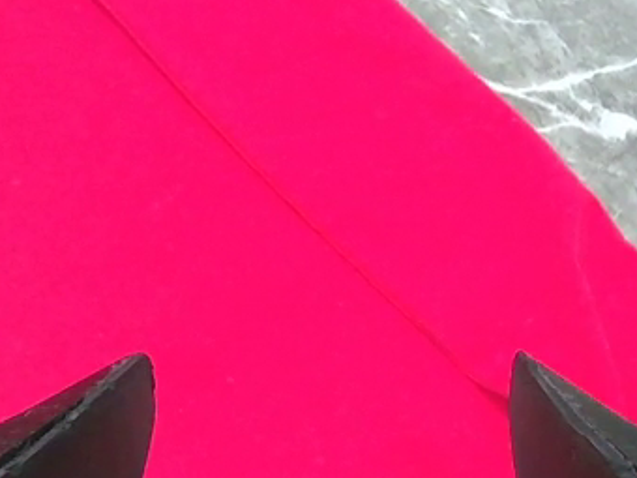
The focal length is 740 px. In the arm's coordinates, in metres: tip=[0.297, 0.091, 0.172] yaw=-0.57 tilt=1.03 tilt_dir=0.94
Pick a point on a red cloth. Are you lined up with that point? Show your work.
Red cloth: at (83, 111)
Spot straight below the gripper: (306, 388)
Error right in the picture: about -0.096 m
Error up in the picture: about 0.117 m
Picture right, in the arm's axes = (cos(yaw), sin(yaw)) = (cos(-0.57), sin(-0.57)) = (0.842, -0.540)
Picture up, in the arm's axes = (-sin(yaw), cos(yaw)) = (0.540, 0.842)
Move = error right * picture right + error up * picture up = -0.096 * (0.842, -0.540) + 0.117 * (0.540, 0.842) = (-0.018, 0.150) m
Goal = tip + move = (0.297, 0.091) + (-0.018, 0.150) = (0.279, 0.241) m
Length of the move = sqrt((-0.018)^2 + 0.150^2) = 0.151 m
Lined up (within 0.02 m)? 0.151 >= 0.02, so no
